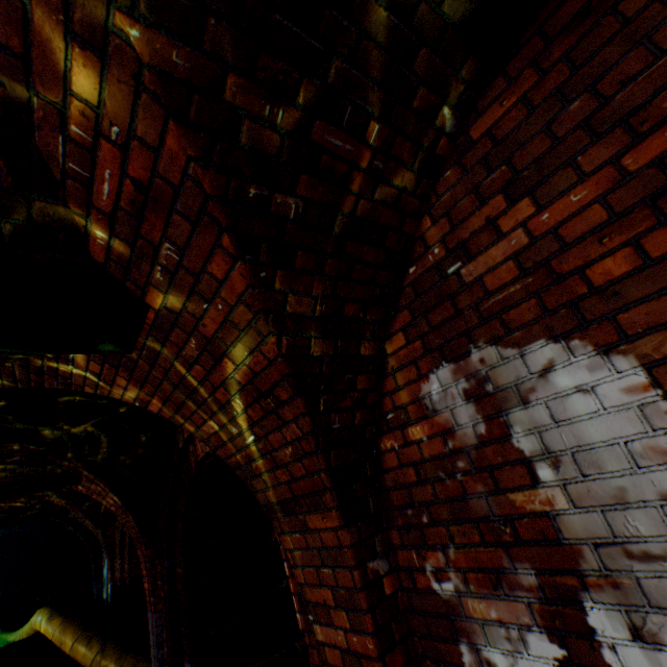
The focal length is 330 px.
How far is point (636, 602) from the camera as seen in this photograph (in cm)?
101

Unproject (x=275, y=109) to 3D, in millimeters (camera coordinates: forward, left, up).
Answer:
(1107, 192, 742)

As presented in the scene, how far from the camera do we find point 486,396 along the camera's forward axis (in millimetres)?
1396

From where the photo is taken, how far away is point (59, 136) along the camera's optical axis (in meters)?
1.08

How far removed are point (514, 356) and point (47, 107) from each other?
5.88ft

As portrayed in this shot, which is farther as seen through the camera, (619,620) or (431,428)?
(431,428)

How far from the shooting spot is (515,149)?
4.42 feet

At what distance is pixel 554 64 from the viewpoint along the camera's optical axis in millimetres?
1248

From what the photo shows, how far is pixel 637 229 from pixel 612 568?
107 centimetres

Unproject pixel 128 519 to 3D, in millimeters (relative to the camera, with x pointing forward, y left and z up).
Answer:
(5262, 3231, -2935)

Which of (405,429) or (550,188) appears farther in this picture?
(405,429)

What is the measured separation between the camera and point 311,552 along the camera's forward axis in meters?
1.83

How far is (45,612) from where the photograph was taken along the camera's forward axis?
6.64 m

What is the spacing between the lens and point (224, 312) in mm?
1460

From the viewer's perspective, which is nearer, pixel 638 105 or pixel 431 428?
pixel 638 105

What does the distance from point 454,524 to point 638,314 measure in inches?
43.0

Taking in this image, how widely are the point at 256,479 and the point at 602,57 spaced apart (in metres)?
2.50

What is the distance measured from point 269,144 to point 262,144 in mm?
27

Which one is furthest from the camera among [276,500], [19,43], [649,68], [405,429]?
[276,500]

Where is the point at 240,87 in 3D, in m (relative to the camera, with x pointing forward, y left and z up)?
(1.02, 0.29, 0.76)

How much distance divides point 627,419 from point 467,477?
0.64m

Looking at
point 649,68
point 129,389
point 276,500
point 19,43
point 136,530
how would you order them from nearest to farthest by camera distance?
point 19,43
point 649,68
point 276,500
point 129,389
point 136,530

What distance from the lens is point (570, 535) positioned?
1147 mm
